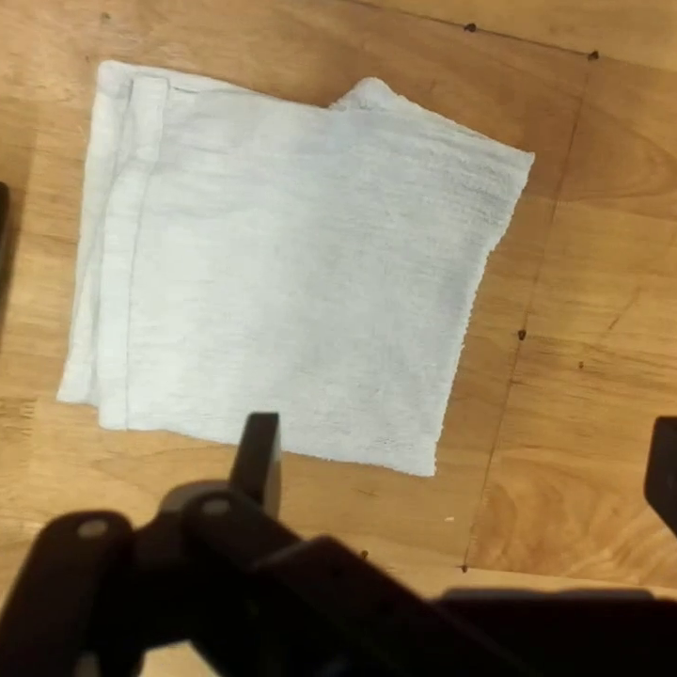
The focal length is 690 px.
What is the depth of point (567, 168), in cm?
38.1
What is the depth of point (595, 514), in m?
0.438
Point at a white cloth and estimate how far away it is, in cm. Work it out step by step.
Pixel: (293, 224)
Edges: (81, 229), (475, 289)
Apparent size = √((475 - 81)² + (289 - 229)²) = 399 px
Actual size ≈ 21.3 cm
Depth = focal length · actual size / apparent size = 690 · 21.3 / 399 = 36.8 cm
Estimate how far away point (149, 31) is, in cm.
33.9
